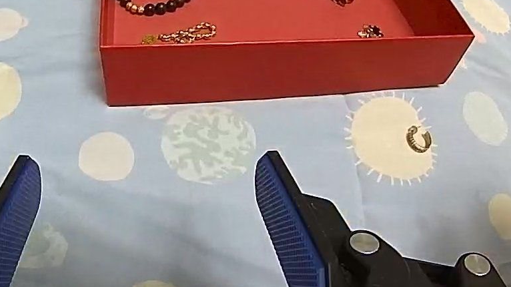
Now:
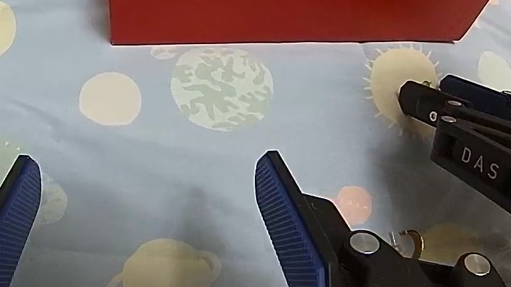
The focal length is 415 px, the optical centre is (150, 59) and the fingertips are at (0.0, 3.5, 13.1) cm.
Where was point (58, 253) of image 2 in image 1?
out of view
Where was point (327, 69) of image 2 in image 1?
[309, 121]
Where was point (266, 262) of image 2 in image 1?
out of view
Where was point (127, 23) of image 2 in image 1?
[122, 86]
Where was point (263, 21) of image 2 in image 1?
[246, 82]
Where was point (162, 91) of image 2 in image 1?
[153, 149]
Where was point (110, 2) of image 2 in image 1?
[106, 68]
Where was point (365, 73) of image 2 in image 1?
[346, 124]
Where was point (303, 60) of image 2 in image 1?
[286, 114]
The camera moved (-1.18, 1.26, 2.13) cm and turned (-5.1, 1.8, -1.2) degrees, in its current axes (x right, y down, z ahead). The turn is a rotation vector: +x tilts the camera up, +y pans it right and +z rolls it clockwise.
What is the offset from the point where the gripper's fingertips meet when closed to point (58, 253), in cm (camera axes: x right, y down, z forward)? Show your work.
Same point in image 1: out of view, so can't triangulate
Estimated depth ~ 15.1 cm
Right of the camera ~ -3.7 cm
Down from the camera ~ 7.8 cm
From the fingertips = (right, down, depth) - fingertips = (-3.7, 7.8, 15.1) - (0.0, 3.5, 13.1) = (-3.7, 4.3, 2.0) cm
Between the fingers? no
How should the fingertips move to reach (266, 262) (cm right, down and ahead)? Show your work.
Same point in image 1: out of view, so can't triangulate
Estimated depth ~ 15.3 cm
Right of the camera ~ 4.8 cm
Down from the camera ~ 8.4 cm
From the fingertips = (right, down, depth) - fingertips = (4.8, 8.4, 15.3) - (0.0, 3.5, 13.1) = (4.8, 4.9, 2.2) cm
Between the fingers? no
